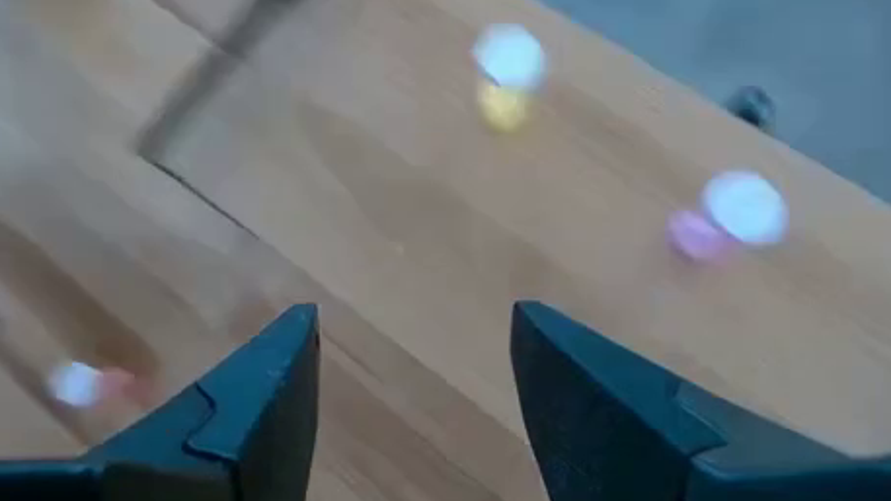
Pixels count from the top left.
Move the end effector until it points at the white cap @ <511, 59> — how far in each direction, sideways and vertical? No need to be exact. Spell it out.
five centimetres right / two centimetres up
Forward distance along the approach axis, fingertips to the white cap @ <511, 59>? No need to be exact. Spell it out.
nineteen centimetres
